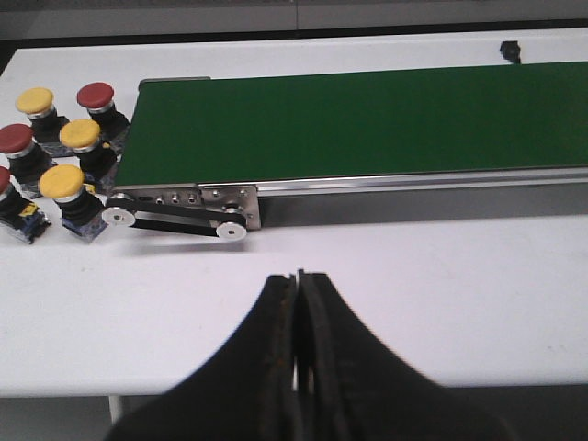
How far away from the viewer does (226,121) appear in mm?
452

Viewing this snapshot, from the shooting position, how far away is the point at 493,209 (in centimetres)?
46.0

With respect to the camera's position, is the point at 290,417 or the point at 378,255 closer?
the point at 290,417

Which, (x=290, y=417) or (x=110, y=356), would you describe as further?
(x=110, y=356)

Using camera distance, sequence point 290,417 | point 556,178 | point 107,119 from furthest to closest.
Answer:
point 107,119
point 556,178
point 290,417

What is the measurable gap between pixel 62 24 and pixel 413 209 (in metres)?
0.554

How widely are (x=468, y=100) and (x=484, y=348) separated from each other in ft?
0.781

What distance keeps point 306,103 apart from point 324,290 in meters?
0.376

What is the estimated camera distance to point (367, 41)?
2.123ft

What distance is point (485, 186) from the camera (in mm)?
410

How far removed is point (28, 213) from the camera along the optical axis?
0.430m

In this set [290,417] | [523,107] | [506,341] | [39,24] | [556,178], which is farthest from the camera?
[39,24]

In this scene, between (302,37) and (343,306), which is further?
(302,37)

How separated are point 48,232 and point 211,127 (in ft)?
0.650

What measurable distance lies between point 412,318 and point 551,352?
11.1 centimetres

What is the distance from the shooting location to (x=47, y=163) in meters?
0.474

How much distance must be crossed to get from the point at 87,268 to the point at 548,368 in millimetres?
411

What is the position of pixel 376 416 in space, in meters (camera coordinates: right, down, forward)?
(0.011, 0.029, 0.060)

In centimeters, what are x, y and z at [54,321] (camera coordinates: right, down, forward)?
(-21.1, 10.7, 40.0)

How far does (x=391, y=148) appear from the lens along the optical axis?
0.420 meters

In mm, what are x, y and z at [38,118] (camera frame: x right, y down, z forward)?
(-270, -85, 479)

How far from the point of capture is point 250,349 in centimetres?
8.1

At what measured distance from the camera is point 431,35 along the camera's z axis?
2.130ft
